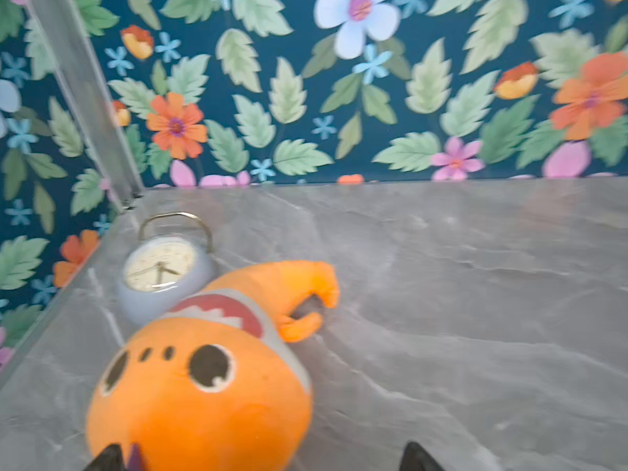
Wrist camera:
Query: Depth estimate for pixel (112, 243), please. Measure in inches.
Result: It's about 16.6 in away.
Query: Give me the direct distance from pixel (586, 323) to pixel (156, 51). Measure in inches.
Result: Somewhere around 20.5 in.
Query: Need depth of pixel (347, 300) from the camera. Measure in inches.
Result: Pixel (347, 300) sits about 12.8 in away.
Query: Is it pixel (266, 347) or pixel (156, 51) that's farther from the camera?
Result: That would be pixel (156, 51).
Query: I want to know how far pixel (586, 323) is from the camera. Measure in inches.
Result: It's roughly 11.9 in from the lens.
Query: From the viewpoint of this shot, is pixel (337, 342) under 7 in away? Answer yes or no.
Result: no
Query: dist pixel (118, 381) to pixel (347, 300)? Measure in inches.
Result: Best guess: 8.3 in.
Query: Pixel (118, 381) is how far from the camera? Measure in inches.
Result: 6.2 in or so.
